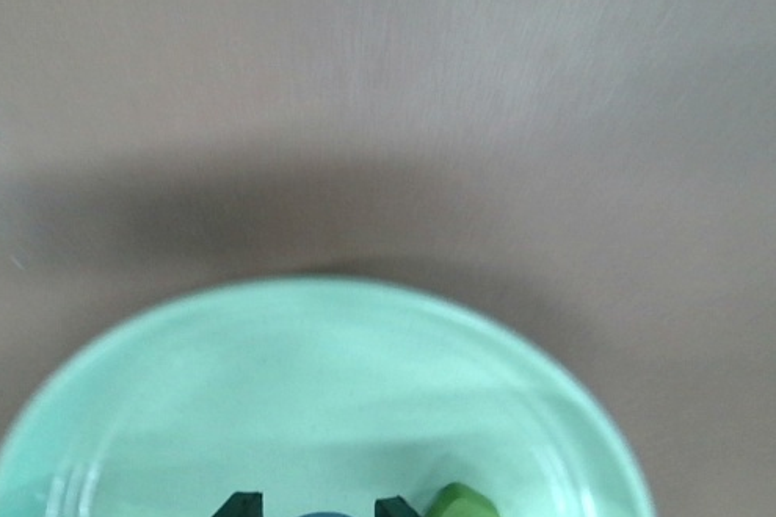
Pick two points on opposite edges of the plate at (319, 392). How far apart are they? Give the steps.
Physical size ≈ 16.9 cm
Edge pixels: (6, 437), (616, 427)
Size in the image = √((616 - 6)² + (437 - 427)²) = 610 px
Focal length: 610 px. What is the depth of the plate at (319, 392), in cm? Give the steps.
Distance from the camera = focal length × physical size / size in the image = 610 × 16.9 / 610 = 16.9 cm
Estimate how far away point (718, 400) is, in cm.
18.5
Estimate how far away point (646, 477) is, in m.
0.193
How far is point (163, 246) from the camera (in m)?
0.176
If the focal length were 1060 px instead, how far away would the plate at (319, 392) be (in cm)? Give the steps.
Distance from the camera = focal length × physical size / size in the image = 1060 × 16.9 / 610 = 29.4 cm
